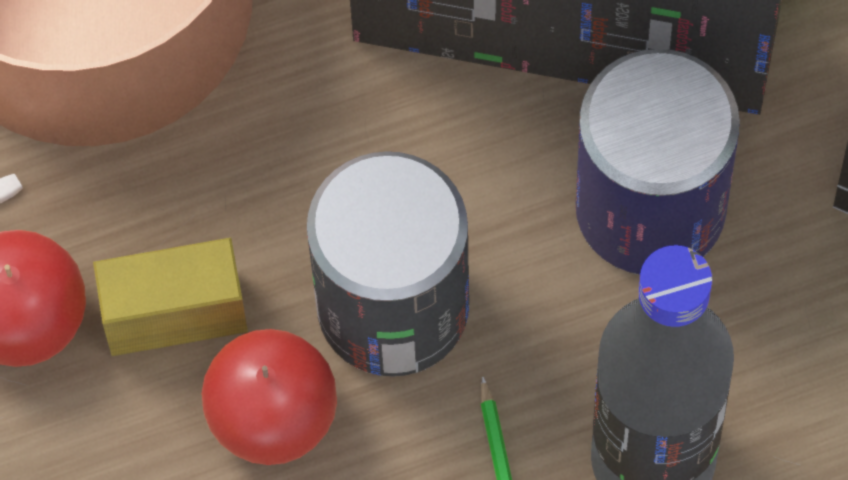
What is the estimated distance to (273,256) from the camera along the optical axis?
1785 millimetres

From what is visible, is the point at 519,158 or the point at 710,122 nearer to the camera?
the point at 710,122

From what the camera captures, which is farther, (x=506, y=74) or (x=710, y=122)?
(x=506, y=74)

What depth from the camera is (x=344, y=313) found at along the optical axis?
1.695 m

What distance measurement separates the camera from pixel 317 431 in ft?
5.614

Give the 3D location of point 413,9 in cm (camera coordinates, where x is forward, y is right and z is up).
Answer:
(177.9, -0.5, 11.2)

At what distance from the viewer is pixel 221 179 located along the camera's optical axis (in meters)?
1.801

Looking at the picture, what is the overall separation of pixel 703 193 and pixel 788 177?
0.377 ft

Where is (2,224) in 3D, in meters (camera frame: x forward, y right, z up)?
(1.794, -0.207, 0.008)

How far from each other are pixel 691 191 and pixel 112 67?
0.280 metres

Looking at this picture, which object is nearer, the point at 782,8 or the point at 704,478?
the point at 704,478

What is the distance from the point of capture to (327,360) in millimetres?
1764

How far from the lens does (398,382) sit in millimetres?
1759

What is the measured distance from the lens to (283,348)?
1708 millimetres

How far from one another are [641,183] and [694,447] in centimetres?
12.5

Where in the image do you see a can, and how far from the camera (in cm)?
[390, 263], 166.4 cm

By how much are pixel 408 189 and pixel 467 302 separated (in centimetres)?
9.1

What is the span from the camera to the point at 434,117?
1.812 meters
